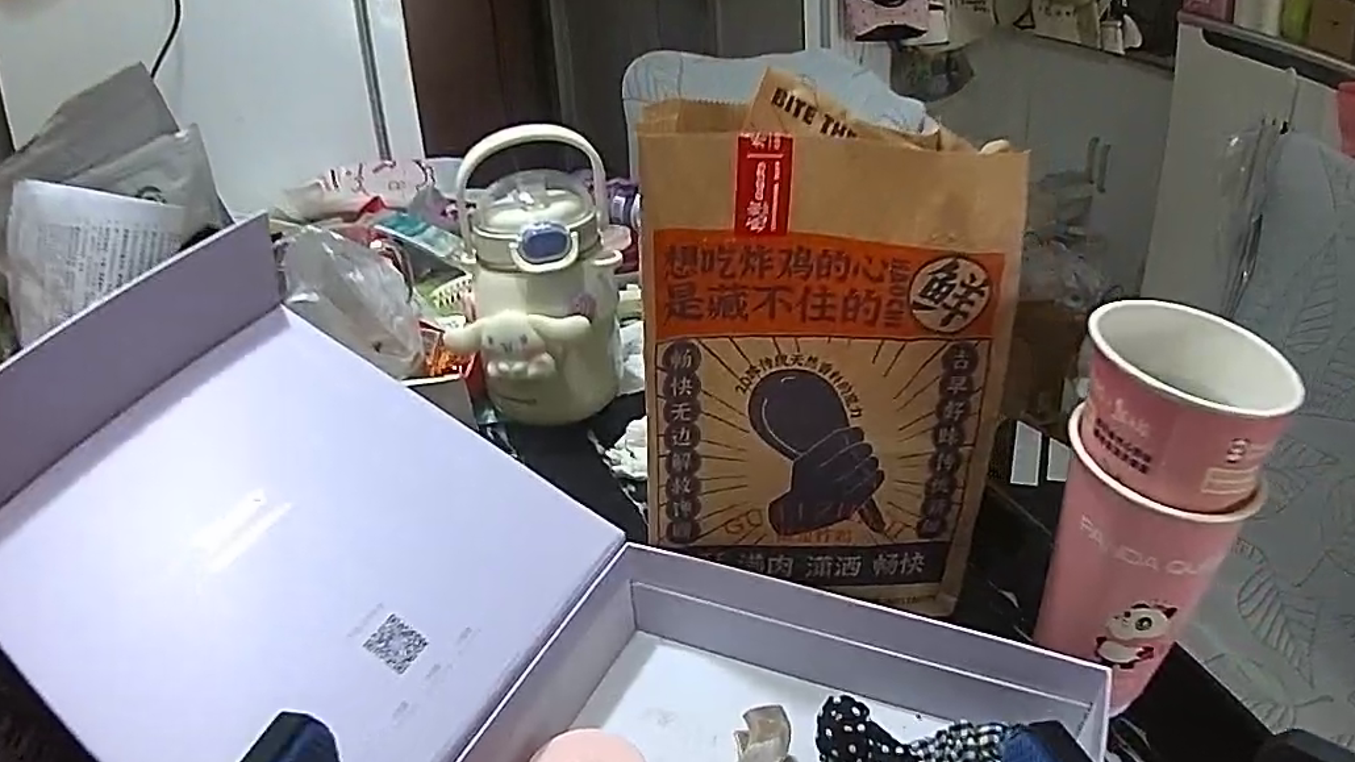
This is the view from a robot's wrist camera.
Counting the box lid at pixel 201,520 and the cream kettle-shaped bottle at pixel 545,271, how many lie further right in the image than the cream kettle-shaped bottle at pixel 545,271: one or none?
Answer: none
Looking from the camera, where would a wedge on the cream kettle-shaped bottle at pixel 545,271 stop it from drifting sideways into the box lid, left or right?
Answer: left
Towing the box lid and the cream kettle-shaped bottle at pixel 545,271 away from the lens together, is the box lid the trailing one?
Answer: yes
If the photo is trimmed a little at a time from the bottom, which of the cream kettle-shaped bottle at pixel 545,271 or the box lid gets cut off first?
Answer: the box lid
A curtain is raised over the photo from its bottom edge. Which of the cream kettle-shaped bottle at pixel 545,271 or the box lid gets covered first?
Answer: the box lid
